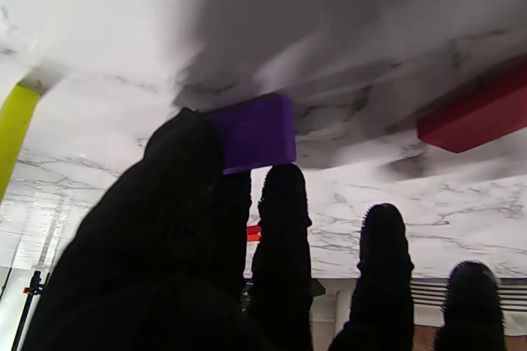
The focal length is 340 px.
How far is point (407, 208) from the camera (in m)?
0.20
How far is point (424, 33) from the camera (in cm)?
7.8
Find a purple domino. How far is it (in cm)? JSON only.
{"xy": [252, 123], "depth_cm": 10.2}
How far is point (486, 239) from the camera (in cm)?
25.5
